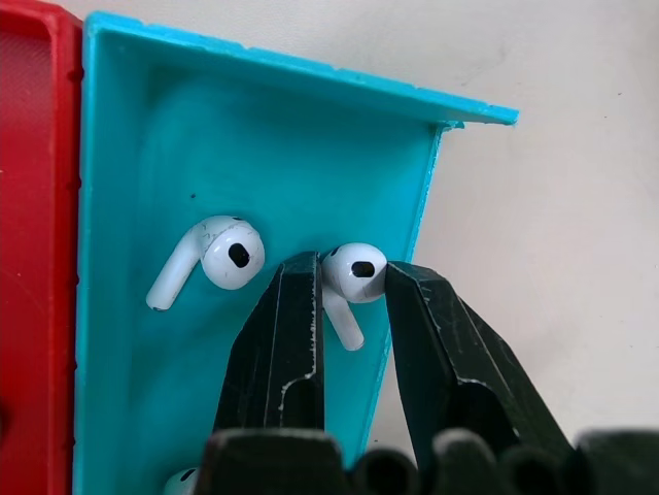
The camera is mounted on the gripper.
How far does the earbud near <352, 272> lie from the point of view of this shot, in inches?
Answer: The earbud near <352, 272> sits about 3.7 inches away.
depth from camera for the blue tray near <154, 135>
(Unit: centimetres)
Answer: That's 8.6 centimetres.
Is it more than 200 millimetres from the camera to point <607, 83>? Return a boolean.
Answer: false
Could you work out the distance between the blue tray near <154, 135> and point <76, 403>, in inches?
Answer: Somewhere around 2.1 inches.
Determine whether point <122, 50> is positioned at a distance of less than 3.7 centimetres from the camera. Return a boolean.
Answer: false
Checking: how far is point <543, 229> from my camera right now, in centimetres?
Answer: That's 11.6 centimetres.
